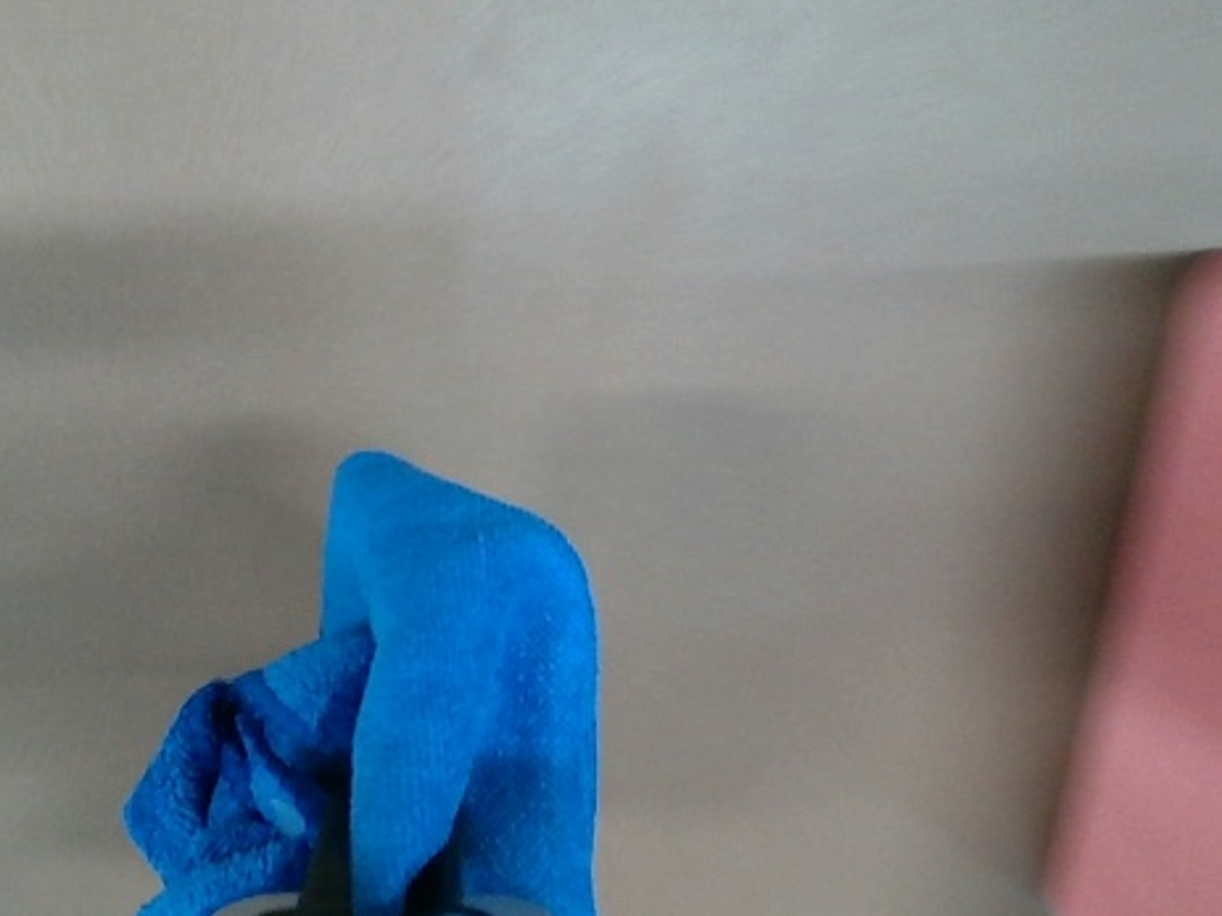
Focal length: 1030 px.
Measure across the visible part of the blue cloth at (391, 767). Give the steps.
Actual span ≈ 5.9 cm
Endpoints: (245, 674), (592, 896)
Apparent span = √((592 − 245)² + (896 − 674)²) = 412 px
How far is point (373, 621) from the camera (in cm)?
14.8
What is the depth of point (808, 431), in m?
0.274
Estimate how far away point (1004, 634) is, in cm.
29.6
